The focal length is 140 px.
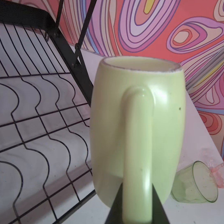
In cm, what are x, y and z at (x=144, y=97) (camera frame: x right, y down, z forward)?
(1.7, -0.7, 6.8)

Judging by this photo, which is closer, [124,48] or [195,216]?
[195,216]

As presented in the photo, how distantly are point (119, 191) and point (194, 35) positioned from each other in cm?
66.7

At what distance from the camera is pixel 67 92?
327 millimetres

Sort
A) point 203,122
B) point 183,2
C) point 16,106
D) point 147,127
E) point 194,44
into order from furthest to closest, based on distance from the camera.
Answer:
point 203,122, point 194,44, point 183,2, point 16,106, point 147,127

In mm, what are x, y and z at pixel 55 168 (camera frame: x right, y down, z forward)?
(-88, 86, 243)

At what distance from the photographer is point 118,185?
9.6 cm

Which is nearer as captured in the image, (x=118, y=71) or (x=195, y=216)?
(x=118, y=71)

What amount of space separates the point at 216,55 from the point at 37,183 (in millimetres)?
824

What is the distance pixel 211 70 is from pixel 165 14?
1.337 ft

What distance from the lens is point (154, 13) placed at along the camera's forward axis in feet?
1.500

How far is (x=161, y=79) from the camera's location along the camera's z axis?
73 millimetres

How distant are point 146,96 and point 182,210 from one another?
384 mm

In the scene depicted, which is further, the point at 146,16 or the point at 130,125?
the point at 146,16

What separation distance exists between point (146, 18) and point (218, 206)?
62.3 cm

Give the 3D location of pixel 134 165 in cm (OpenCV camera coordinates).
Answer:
(1.1, 2.3, 6.3)

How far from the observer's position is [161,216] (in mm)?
59

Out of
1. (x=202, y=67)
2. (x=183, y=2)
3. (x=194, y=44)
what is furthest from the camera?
(x=202, y=67)

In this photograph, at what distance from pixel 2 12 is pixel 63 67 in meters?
0.153

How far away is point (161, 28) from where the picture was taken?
498 mm

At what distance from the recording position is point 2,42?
0.329 m

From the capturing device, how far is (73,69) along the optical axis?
13.84 inches

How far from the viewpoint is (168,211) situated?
30.6 centimetres
